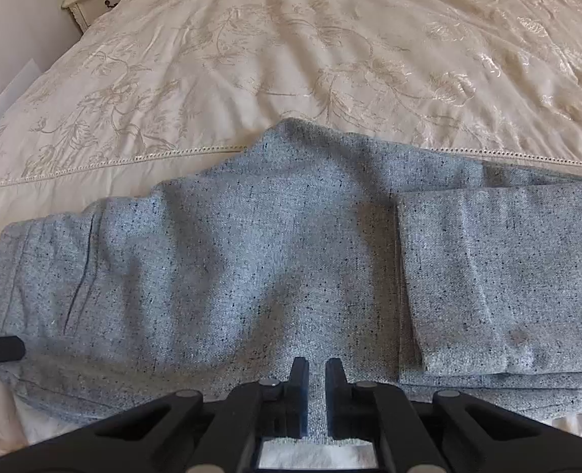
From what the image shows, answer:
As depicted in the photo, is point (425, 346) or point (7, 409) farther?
point (7, 409)

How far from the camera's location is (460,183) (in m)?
0.274

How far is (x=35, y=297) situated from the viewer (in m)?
0.254

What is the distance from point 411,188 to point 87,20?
189.5 centimetres

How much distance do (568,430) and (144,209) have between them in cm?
34.7

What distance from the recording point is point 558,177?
0.258 metres

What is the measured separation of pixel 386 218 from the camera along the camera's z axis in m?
0.274

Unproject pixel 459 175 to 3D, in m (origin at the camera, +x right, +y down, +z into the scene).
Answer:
(0.132, -0.051, 0.275)

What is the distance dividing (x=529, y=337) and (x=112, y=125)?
45.8cm

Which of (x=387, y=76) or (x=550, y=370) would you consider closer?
(x=550, y=370)

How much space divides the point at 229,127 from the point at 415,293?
0.238 meters

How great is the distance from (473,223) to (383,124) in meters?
0.135

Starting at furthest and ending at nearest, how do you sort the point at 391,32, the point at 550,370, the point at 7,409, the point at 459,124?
1. the point at 391,32
2. the point at 459,124
3. the point at 7,409
4. the point at 550,370

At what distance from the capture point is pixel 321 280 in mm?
249

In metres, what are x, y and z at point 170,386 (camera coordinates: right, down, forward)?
(-0.075, 0.089, 0.210)

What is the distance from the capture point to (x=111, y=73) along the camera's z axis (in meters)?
0.479

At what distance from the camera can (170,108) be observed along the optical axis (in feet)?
1.293

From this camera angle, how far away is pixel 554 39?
1.316 feet

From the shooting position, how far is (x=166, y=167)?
345mm

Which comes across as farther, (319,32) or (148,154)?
(319,32)

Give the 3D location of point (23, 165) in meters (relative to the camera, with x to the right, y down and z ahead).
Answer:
(-0.357, -0.104, 0.406)

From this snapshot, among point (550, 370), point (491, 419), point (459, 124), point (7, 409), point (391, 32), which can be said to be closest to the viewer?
point (491, 419)

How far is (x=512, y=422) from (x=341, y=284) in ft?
0.598
